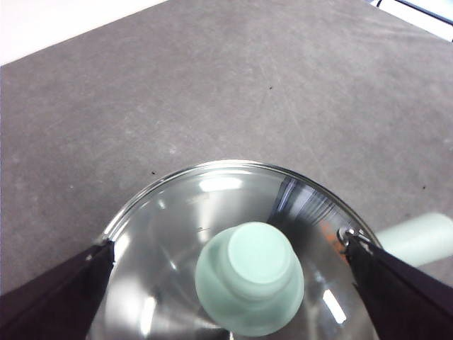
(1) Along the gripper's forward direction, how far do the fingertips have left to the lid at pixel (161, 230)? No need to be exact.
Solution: About 5 cm.
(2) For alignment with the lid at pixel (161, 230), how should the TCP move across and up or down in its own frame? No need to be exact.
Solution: Left: 4 cm, down: 2 cm.
